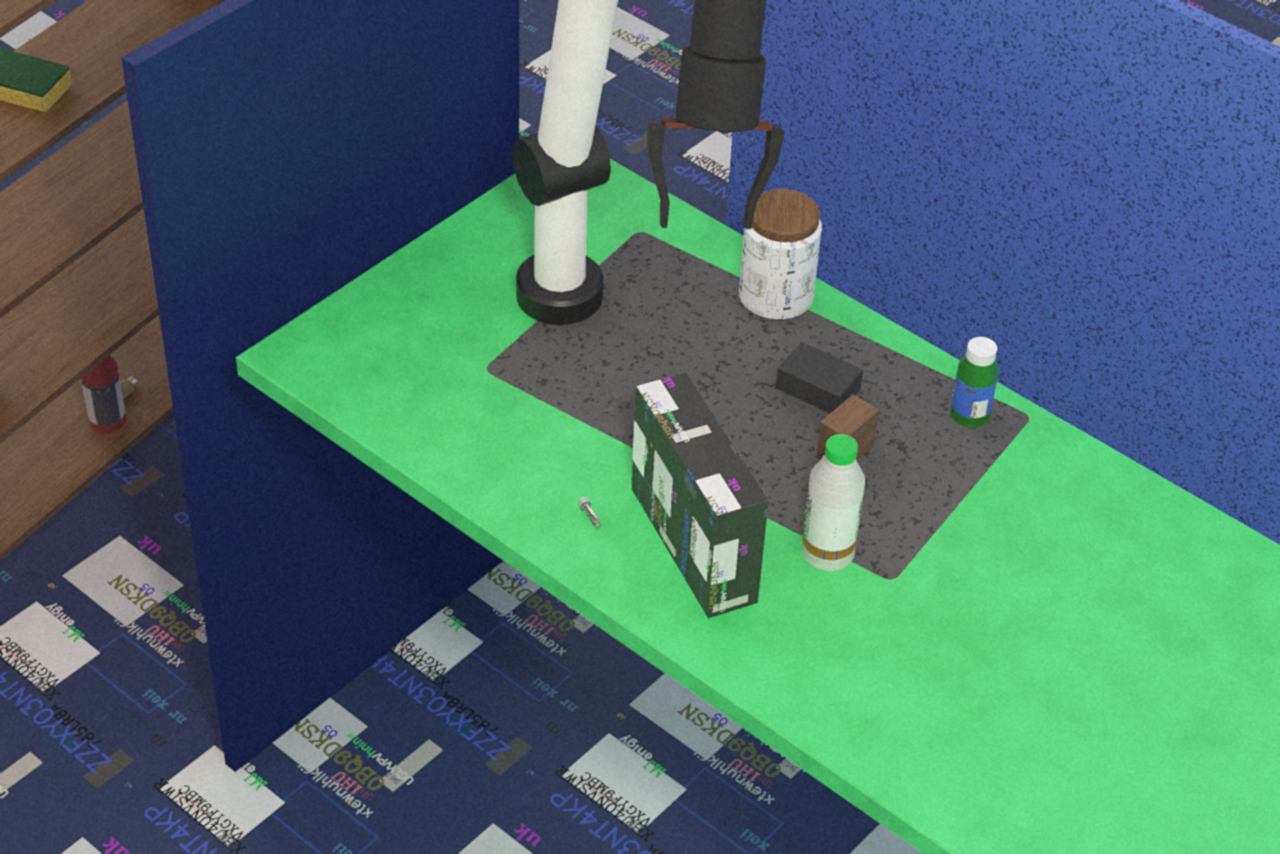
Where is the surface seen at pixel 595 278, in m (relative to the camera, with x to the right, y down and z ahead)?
(-0.049, -0.164, 2.592)

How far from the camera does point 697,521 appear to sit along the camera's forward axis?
7.365 ft

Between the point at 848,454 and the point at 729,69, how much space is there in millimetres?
387

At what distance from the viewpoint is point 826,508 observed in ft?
7.491

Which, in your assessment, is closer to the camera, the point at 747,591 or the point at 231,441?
the point at 747,591

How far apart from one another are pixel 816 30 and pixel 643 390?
81.2cm

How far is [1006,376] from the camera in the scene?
119.60 inches

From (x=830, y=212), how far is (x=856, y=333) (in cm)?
53.8

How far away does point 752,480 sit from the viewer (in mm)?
2224

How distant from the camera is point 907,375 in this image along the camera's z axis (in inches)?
100.36

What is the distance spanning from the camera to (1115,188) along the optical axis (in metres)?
2.743

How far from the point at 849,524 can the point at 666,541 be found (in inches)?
7.31

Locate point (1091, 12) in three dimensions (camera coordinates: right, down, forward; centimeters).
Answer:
(50.4, -46.3, 263.0)

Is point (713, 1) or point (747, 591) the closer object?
point (713, 1)

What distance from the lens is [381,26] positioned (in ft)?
8.541

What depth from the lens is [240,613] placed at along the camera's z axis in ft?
9.727

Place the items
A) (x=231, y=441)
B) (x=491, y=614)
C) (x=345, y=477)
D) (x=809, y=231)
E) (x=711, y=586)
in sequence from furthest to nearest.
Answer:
1. (x=491, y=614)
2. (x=345, y=477)
3. (x=231, y=441)
4. (x=809, y=231)
5. (x=711, y=586)
